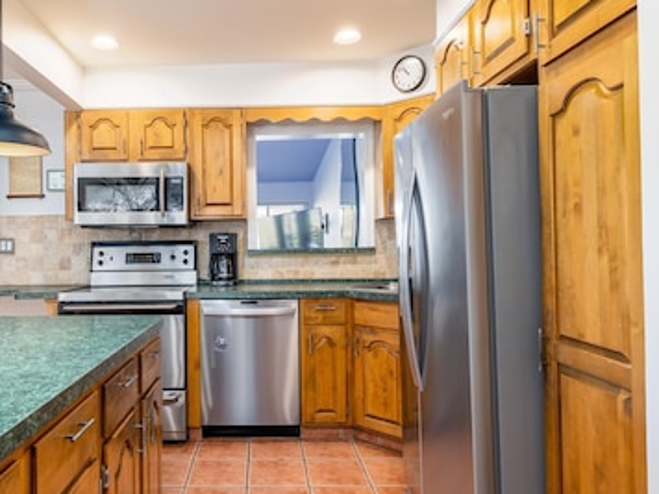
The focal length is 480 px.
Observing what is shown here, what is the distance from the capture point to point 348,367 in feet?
9.74

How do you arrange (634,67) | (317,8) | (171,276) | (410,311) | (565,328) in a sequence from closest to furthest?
(634,67) < (565,328) < (410,311) < (317,8) < (171,276)

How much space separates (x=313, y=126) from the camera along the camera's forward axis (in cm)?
352

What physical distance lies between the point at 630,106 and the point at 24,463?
146cm

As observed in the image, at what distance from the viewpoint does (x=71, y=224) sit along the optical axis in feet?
10.9

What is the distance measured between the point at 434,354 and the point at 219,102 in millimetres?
2354

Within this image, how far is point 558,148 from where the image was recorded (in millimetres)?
1459

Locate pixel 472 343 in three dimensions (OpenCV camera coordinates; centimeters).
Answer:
(41, 29, 152)

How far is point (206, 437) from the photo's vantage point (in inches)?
114

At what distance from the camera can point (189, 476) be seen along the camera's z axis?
94.2 inches

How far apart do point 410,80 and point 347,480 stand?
2448 millimetres

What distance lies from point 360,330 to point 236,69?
1.98 m

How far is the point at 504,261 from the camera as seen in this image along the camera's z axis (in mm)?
1527

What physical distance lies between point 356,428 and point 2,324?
209 centimetres

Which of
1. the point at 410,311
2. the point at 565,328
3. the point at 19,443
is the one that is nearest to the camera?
the point at 19,443

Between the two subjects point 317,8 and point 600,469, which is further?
point 317,8

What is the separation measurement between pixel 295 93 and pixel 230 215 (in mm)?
979

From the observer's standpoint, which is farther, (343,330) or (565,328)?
(343,330)

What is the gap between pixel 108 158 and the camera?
3104 millimetres

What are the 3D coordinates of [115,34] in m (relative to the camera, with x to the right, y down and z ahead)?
(-1.28, -1.27, 2.67)

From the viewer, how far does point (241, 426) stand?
292 cm

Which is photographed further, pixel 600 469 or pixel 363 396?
pixel 363 396

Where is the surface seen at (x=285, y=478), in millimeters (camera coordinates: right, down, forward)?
(-243, 1183, 2447)
